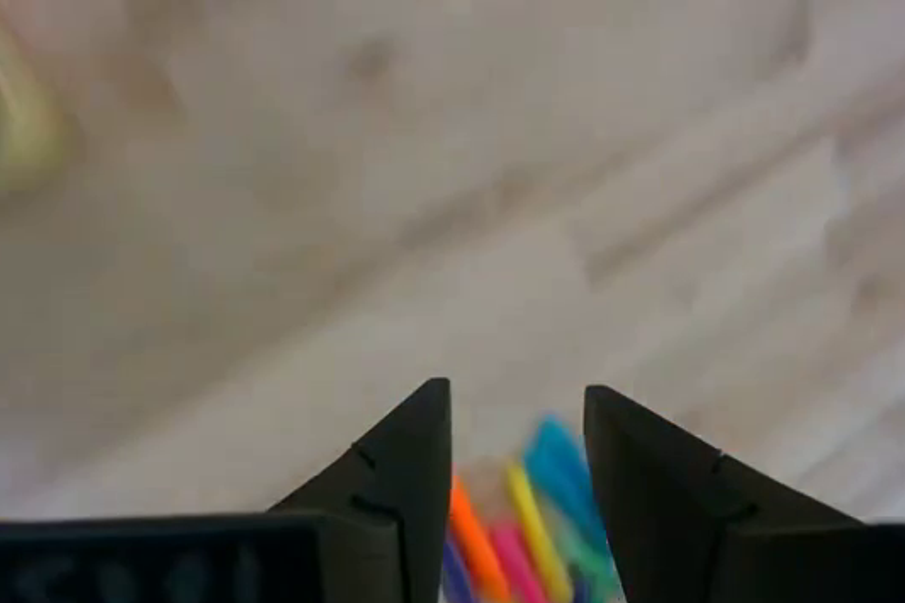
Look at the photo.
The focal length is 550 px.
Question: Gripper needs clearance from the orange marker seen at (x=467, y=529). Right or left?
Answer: Right

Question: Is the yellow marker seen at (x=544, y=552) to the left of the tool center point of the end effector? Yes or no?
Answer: No

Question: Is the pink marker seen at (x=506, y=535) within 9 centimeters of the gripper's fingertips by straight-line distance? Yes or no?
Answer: No

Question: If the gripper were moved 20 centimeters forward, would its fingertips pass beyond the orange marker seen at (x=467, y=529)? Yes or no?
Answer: Yes

